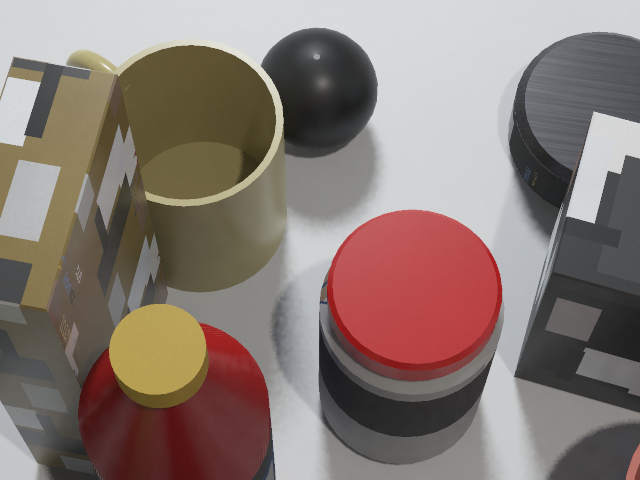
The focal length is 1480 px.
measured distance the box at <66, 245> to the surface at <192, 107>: 8 inches
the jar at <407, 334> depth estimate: 21 inches
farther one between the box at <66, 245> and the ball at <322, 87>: the ball
